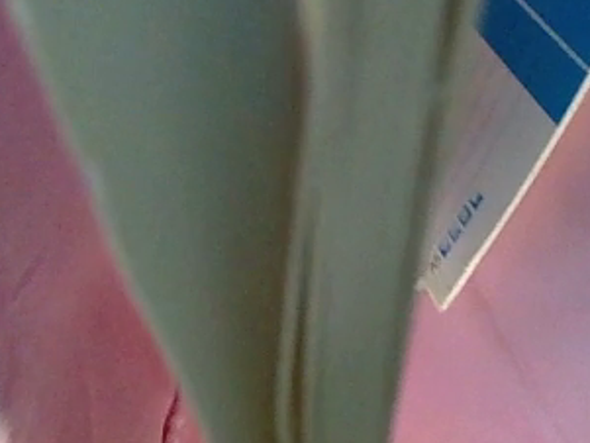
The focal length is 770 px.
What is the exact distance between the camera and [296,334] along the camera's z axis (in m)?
0.063

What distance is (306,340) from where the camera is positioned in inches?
2.49

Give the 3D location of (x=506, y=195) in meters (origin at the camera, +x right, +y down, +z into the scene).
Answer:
(0.061, -0.007, 0.221)

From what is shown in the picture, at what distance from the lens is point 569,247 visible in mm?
238

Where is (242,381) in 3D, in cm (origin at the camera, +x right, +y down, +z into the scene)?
(-0.4, 1.4, 6.5)

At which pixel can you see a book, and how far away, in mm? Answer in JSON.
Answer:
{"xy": [269, 195], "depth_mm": 65}

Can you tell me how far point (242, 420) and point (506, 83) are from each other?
17.4 cm

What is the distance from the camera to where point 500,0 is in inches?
8.47

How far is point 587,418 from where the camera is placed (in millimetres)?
237

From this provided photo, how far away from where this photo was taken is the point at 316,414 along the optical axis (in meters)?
0.063

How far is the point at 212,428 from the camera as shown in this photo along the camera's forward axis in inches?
2.53

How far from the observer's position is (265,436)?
64 mm
